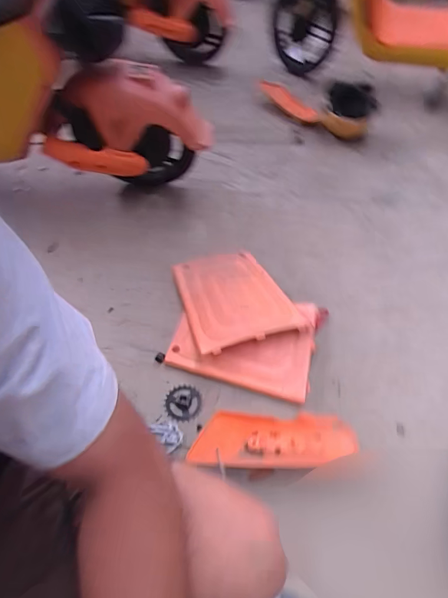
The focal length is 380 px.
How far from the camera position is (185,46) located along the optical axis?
169.7 centimetres

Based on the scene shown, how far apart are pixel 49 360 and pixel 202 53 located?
190.1 cm

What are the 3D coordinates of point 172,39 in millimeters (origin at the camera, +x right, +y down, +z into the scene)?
(-221, -1109, 1643)

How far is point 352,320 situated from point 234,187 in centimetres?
61.3

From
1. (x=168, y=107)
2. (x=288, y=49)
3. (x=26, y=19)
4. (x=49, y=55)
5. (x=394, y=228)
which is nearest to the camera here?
(x=26, y=19)

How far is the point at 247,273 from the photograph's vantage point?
108.6 centimetres

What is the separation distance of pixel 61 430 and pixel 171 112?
3.084 ft

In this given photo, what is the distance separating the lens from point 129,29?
166.5 cm

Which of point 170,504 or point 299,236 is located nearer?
point 170,504

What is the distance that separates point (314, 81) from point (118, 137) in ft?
3.892

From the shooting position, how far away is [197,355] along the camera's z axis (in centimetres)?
89.4

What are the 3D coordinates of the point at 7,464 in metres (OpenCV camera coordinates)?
(-0.222, 0.169, 0.393)

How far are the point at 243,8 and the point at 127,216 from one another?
1439mm

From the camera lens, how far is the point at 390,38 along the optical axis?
6.186 feet

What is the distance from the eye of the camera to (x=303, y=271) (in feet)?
3.815

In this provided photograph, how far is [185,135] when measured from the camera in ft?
3.399

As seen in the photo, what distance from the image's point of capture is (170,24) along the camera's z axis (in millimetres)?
1561

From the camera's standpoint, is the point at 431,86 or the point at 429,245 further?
the point at 431,86

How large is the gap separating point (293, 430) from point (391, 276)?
0.606 m

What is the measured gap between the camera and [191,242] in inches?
47.78

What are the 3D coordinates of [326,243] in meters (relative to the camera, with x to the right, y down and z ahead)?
(0.331, -0.179, 1.244)

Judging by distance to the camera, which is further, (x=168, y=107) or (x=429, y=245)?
(x=429, y=245)

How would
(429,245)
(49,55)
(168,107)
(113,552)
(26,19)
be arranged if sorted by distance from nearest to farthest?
(113,552), (26,19), (49,55), (168,107), (429,245)
